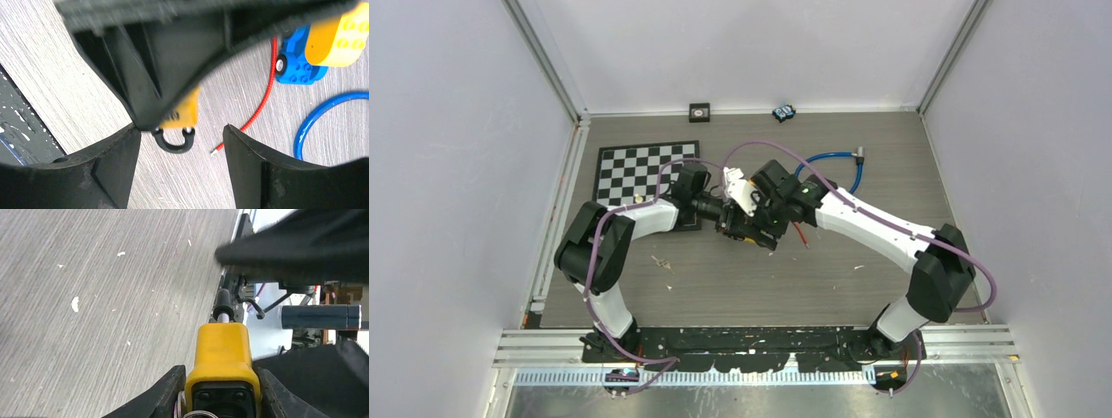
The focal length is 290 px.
| distance from camera to the yellow padlock @ (222, 358) | 11.1 cm |
| closer: the point at (332, 255) or the point at (123, 284) | the point at (332, 255) |
| Euclidean the yellow padlock @ (222, 358)–the point at (153, 361) | 19.0 cm |
| the point at (195, 257) depth from viewpoint | 37.5 cm |
| the point at (153, 361) or the point at (71, 276) in front | the point at (71, 276) |
| farther of the point at (255, 345) and the point at (107, 251) | the point at (255, 345) |
